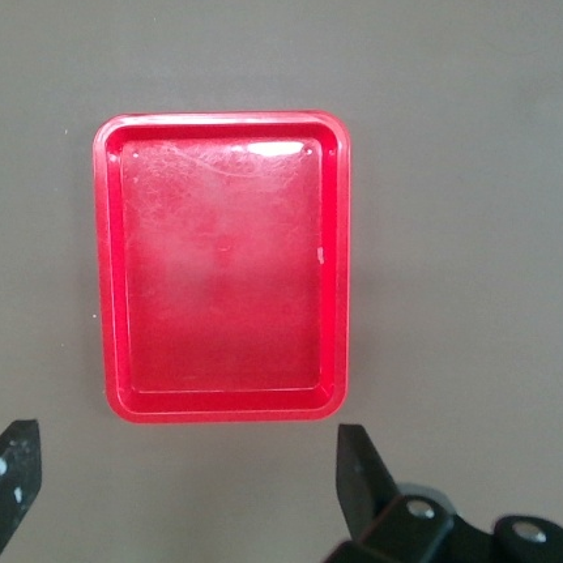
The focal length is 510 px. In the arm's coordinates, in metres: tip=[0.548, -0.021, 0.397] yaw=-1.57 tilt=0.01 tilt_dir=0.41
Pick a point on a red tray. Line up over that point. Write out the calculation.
Red tray: pixel (222, 209)
Going straight down, the gripper lands at: (216, 267)
Gap right in the image ≈ 0.008 m
Gap up in the image ≈ 0.065 m
Image right, in the arm's axes = (cos(yaw), sin(yaw)) = (cos(-1.57), sin(-1.57)) = (0.001, -1.000)
Image up, in the arm's axes = (-sin(yaw), cos(yaw)) = (1.000, 0.001)
Move = gap right * image right + gap up * image up = 0.008 * (0.001, -1.000) + 0.065 * (1.000, 0.001) = (0.065, -0.008) m
Goal = tip + move = (0.548, -0.021) + (0.065, -0.008) = (0.613, -0.029) m
Distance to move = sqrt(0.065^2 + (-0.008)^2) = 0.065 m
Lined up already (within 0.02 m)? 0.065 >= 0.02, so no
